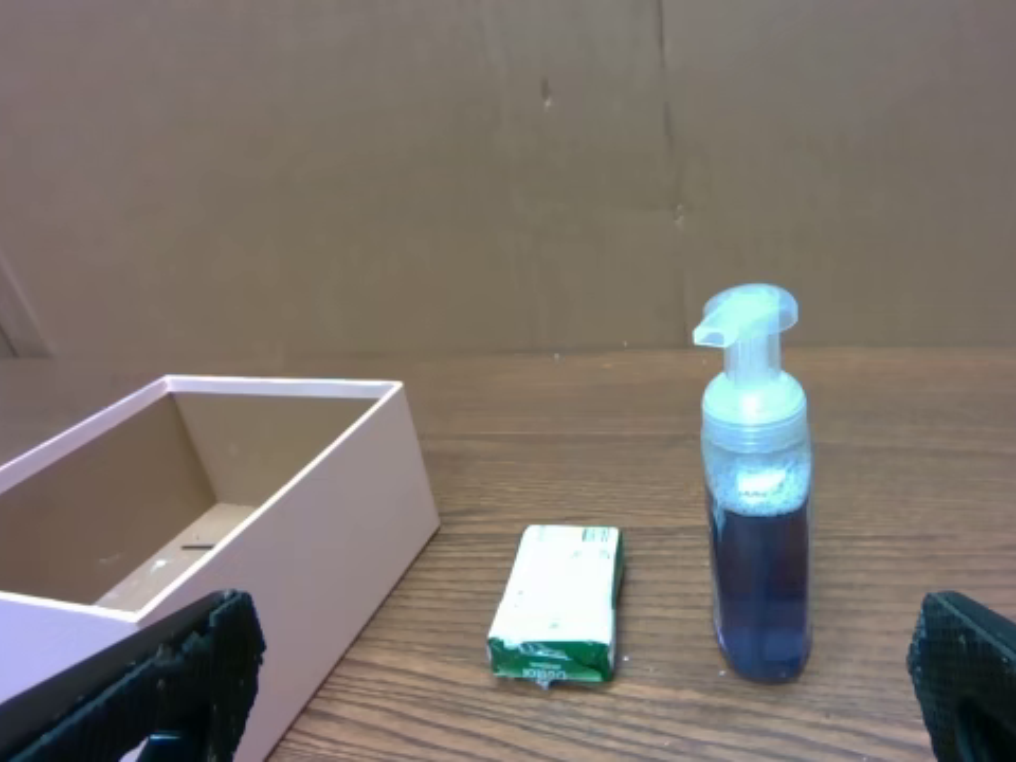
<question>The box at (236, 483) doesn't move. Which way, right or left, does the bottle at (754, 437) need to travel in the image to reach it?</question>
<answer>Left</answer>
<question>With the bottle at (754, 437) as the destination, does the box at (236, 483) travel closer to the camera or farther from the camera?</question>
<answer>Closer</answer>
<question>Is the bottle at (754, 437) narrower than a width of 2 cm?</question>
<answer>No</answer>
